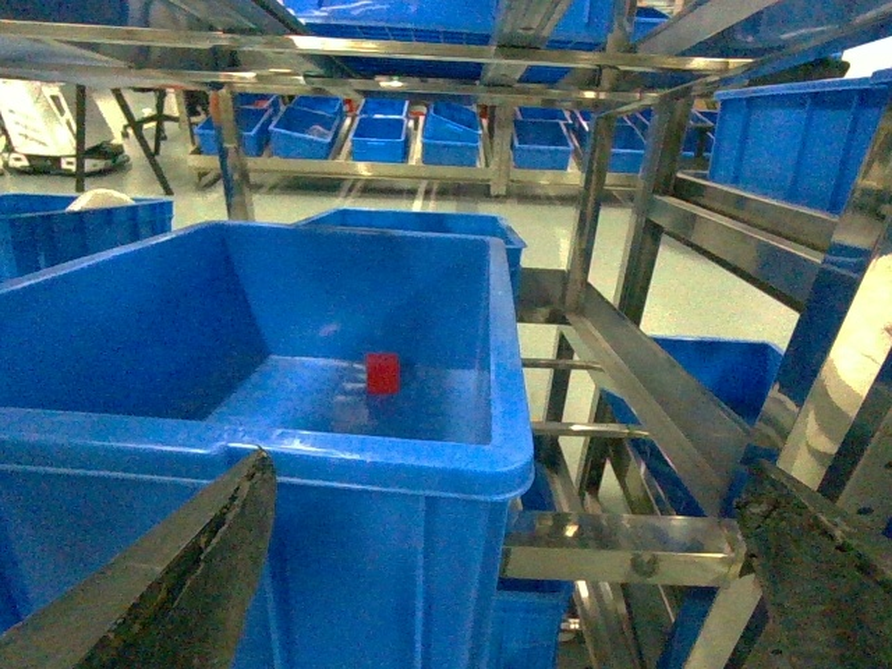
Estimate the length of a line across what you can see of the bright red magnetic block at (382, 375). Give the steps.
True span ≈ 4.6 cm
Edges: (382, 353), (382, 393)
Apparent span = 393 − 353 = 40 px
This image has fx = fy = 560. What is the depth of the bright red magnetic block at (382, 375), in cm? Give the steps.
Distance from the camera = focal length × true span / apparent span = 560 × 4.6 / 40 = 64.4 cm
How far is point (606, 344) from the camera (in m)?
0.921
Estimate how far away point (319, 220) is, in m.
0.936
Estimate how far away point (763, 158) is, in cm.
89.4
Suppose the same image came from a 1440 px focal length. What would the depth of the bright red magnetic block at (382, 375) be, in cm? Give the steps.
Distance from the camera = focal length × true span / apparent span = 1440 × 4.6 / 40 = 165.6 cm
